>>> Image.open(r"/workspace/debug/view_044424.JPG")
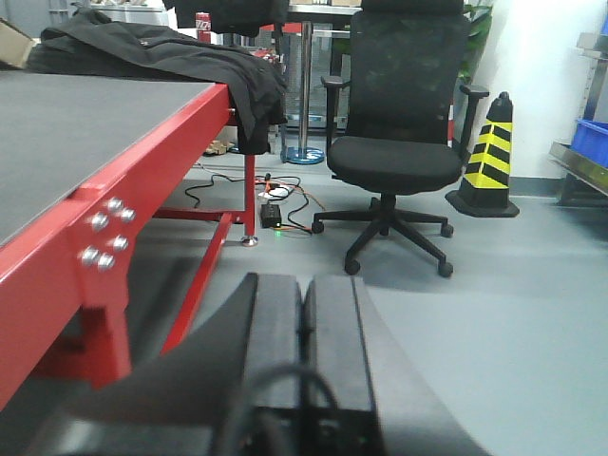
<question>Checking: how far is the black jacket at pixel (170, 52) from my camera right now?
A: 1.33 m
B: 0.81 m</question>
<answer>A</answer>
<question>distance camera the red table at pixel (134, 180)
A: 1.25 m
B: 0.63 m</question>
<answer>B</answer>
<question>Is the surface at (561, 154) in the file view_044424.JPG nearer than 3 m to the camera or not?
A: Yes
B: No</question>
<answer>A</answer>
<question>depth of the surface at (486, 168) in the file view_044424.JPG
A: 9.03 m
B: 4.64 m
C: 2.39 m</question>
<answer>C</answer>
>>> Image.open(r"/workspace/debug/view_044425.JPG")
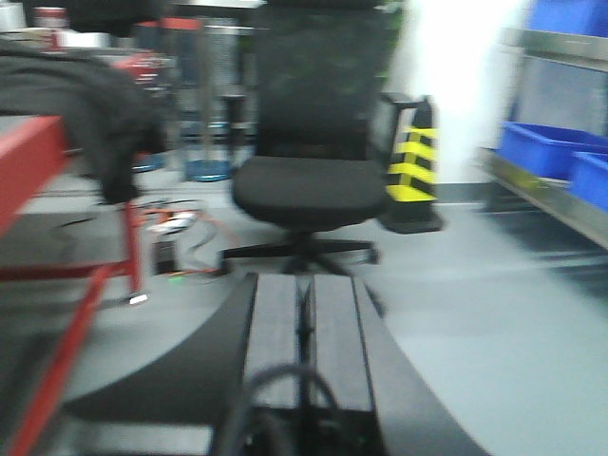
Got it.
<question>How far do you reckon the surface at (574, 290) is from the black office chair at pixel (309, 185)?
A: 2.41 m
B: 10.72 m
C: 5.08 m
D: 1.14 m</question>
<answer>D</answer>
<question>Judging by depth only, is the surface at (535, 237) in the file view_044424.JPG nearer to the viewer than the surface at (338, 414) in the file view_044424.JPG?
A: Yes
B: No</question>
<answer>B</answer>
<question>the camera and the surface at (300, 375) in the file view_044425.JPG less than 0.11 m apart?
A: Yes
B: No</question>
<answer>A</answer>
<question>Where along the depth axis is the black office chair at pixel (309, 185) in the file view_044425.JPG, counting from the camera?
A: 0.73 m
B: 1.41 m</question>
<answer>B</answer>
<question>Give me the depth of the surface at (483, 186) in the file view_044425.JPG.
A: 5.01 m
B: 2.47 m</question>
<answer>B</answer>
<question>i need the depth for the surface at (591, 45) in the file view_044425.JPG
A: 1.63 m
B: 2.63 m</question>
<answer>A</answer>
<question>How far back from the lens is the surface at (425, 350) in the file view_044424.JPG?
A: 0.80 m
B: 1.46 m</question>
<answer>B</answer>
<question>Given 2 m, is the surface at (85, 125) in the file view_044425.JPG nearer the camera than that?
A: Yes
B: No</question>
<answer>A</answer>
